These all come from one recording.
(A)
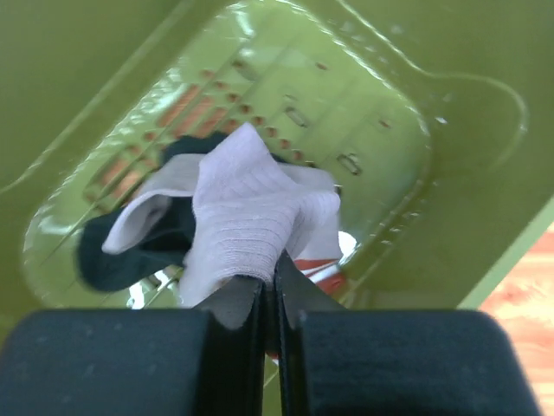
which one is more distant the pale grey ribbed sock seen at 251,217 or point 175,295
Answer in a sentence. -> It's point 175,295.
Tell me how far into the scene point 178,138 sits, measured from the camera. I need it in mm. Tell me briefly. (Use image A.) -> Estimated at 303 millimetres.
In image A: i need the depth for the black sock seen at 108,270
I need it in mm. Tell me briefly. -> About 279 millimetres.
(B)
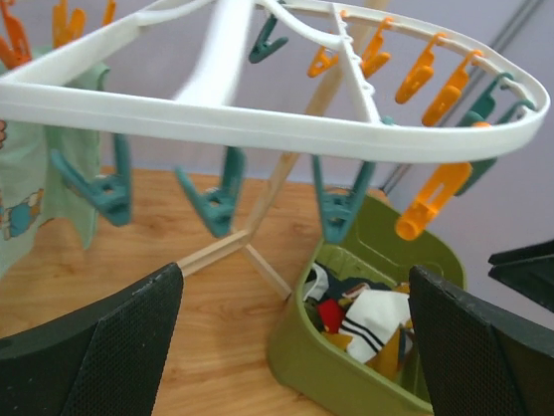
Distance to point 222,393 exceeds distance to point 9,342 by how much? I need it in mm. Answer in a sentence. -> The gap is 469 millimetres.
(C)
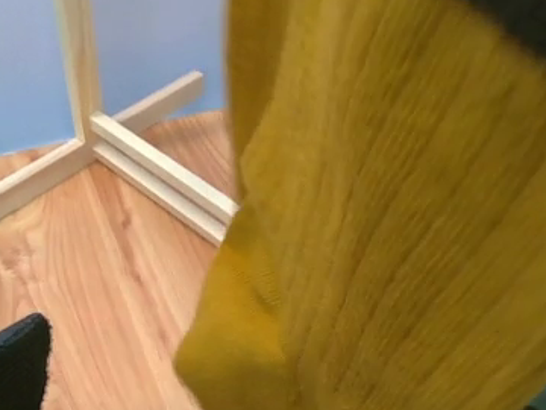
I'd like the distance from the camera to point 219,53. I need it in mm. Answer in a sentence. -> The camera is 597 millimetres from point 219,53.
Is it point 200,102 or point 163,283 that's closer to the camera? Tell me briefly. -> Point 163,283, I think.
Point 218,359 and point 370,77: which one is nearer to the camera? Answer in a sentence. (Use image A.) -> Point 218,359 sits closer.
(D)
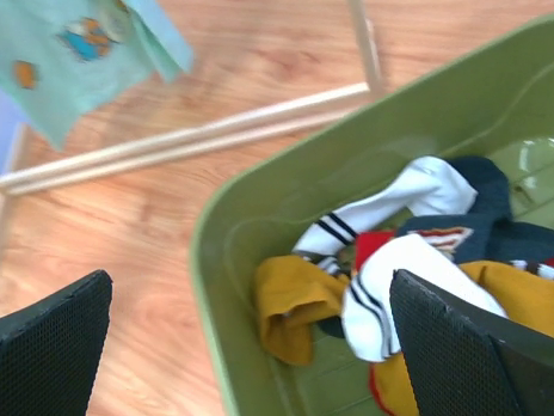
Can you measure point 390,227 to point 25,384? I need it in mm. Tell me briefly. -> About 421 millimetres, straight-line.
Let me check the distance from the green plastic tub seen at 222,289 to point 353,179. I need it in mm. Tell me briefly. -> 160 millimetres
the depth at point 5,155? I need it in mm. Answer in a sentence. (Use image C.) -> That's 505 millimetres.
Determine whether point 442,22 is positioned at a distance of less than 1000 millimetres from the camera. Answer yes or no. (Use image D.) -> yes
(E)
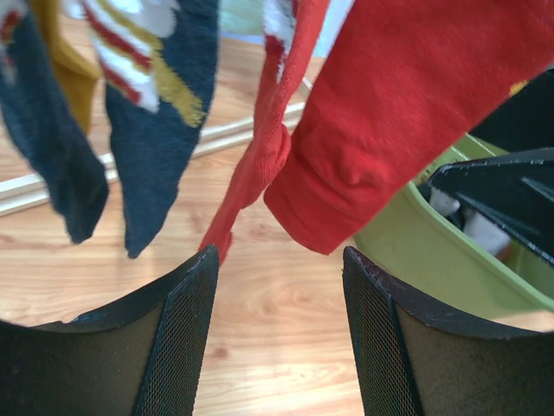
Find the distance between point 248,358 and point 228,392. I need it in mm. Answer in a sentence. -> The distance is about 41 millimetres.
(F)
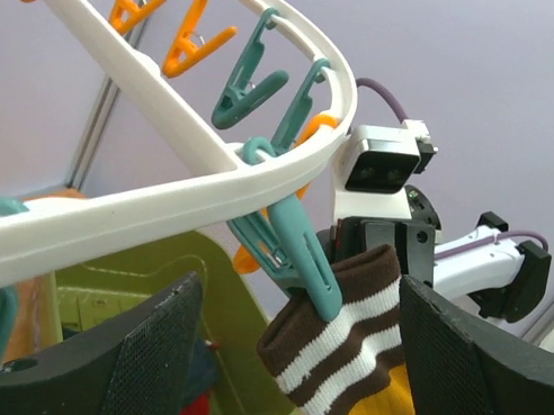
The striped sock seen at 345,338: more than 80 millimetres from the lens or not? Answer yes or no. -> yes
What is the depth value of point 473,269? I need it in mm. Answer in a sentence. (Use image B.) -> I'd estimate 947 millimetres.
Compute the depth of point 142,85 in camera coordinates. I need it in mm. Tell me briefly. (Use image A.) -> Close to 293 millimetres.
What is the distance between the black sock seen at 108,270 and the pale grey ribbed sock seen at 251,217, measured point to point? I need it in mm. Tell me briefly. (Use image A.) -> approx 202 millimetres
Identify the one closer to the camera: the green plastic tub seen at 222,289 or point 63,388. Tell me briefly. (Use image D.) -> Point 63,388, by the look of it.
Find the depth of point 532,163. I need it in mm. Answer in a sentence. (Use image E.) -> That's 134 millimetres.
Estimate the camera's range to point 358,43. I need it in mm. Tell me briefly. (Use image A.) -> Roughly 285 millimetres.
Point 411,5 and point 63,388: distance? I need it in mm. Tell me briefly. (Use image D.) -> Estimated: 657 millimetres.
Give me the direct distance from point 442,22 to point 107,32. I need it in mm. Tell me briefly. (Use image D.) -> 420 millimetres or so.
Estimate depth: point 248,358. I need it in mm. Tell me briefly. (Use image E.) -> Somewhere near 390 millimetres.
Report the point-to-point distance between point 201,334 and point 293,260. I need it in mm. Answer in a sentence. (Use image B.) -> I'd say 262 millimetres.
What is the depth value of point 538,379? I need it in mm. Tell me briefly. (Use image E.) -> Maybe 41 millimetres.
